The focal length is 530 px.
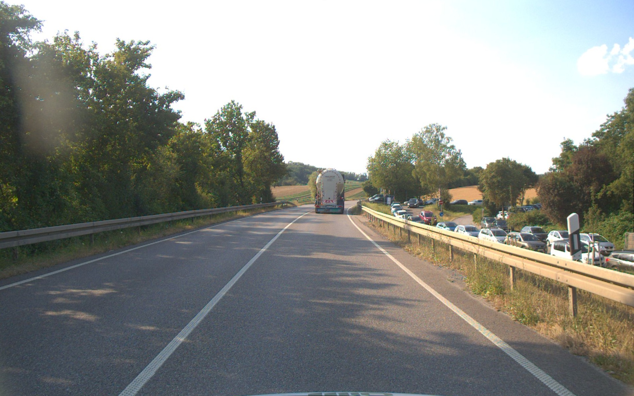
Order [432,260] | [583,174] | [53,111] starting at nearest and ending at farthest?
[432,260], [53,111], [583,174]

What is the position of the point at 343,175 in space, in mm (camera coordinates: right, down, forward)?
(2236, -1938, 56665)

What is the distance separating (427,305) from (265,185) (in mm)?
61826

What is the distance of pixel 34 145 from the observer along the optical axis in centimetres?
1820

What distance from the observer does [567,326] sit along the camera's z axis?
6035 mm

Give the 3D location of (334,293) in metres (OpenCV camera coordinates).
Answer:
(0.20, 1.57, 8.90)

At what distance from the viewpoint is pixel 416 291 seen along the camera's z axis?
9255mm

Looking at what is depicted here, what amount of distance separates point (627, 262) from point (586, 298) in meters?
29.0

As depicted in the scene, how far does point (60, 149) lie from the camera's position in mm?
20531

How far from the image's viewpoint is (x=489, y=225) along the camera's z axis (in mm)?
67566

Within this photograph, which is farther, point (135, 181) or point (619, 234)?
point (619, 234)

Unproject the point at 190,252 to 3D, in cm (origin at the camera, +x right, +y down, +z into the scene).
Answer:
(-380, 158, 1530)

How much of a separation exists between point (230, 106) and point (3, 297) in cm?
5162

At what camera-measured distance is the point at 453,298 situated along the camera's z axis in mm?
8607

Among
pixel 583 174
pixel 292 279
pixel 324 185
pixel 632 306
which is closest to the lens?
pixel 632 306

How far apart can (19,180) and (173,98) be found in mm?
8456

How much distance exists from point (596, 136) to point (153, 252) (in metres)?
67.0

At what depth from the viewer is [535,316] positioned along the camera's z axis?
6652 mm

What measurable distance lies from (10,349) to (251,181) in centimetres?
6016

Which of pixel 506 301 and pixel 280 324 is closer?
pixel 280 324

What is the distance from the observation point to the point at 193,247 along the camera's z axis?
1675 cm

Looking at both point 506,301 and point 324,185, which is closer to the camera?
point 506,301

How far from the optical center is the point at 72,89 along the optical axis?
53.6 ft
